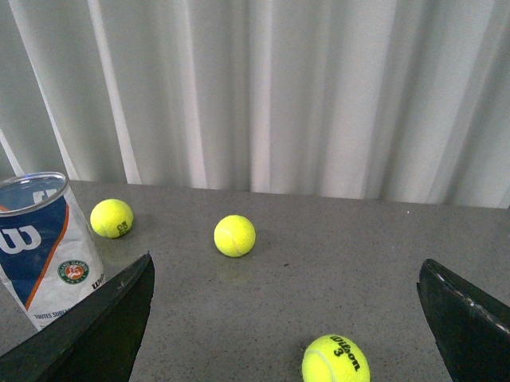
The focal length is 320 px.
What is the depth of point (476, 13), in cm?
50.1
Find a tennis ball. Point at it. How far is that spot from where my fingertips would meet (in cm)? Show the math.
Where the fingertips would meet: at (280, 266), depth ≈ 10.0 cm
Tennis ball: at (333, 358), depth ≈ 30.5 cm
Forward = object depth - fingertip depth = 30.5 - 10.0 = 20.5 cm
Right of the fingertips ≈ 6.8 cm
Down from the fingertips ≈ 13.6 cm
Total distance = √(forward² + right² + down²) = √(20.5² + 6.8² + 13.6²) = 25.5 cm
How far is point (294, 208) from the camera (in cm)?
65.9
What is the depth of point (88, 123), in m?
0.692
